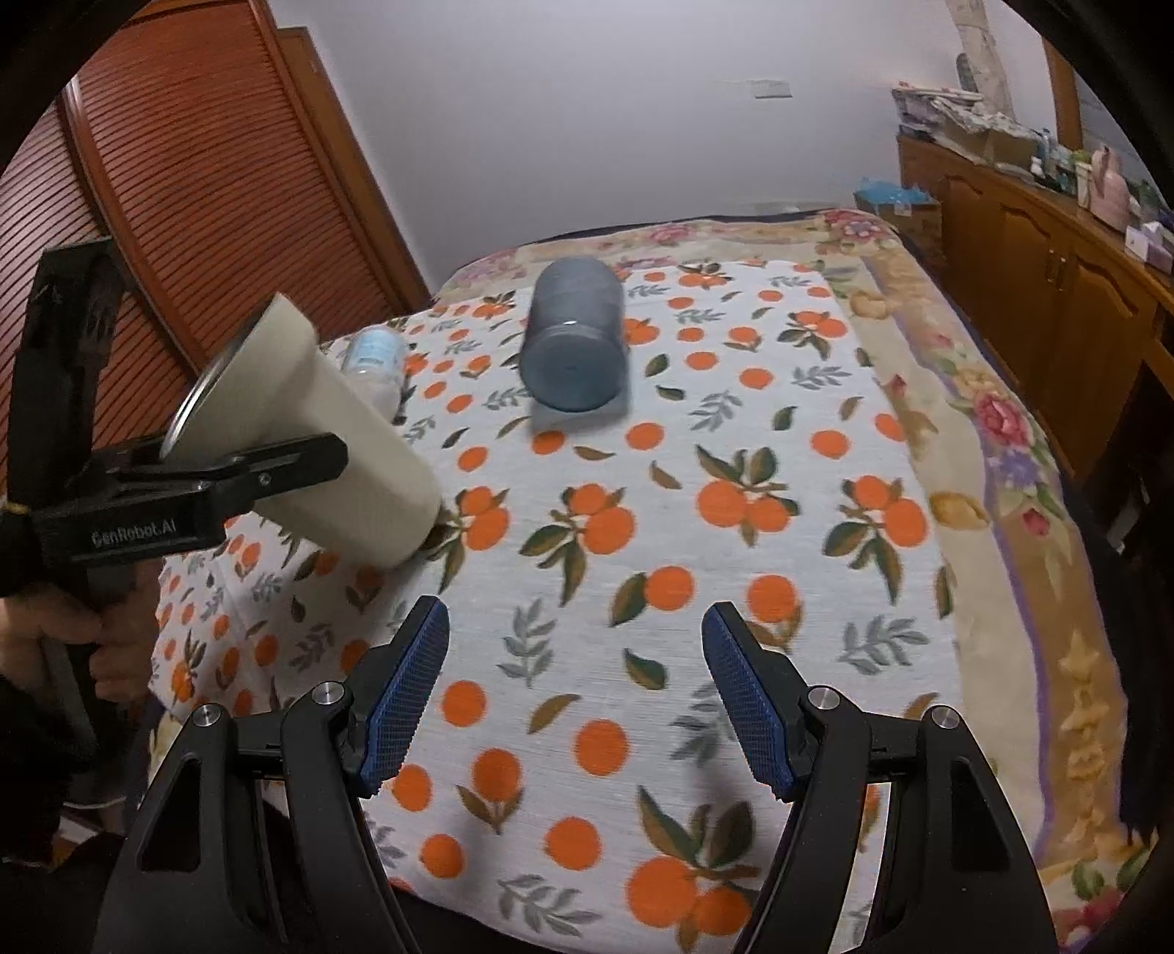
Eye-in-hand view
If the gripper fingers can only open to 0.1 m, is the blue tumbler narrow enough to fit between them? yes
To put the cloth at x=661, y=551 where the cup is, should it go right or left in the photo? left
Toward the cup: must the blue tumbler shift left or right in the frame? left
Up or down in the image: which way must the blue tumbler move to reach the cloth at x=661, y=551? down
